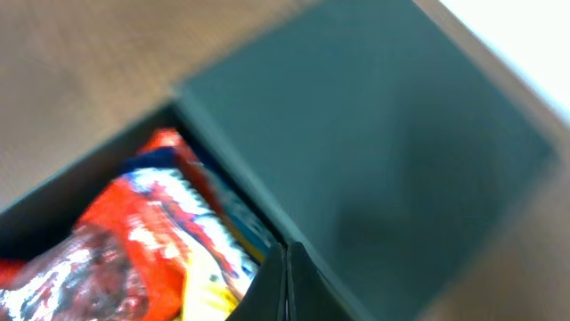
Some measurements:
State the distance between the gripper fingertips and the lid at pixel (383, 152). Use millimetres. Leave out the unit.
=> 114
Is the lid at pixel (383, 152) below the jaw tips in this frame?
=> no
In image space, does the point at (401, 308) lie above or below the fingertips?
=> below
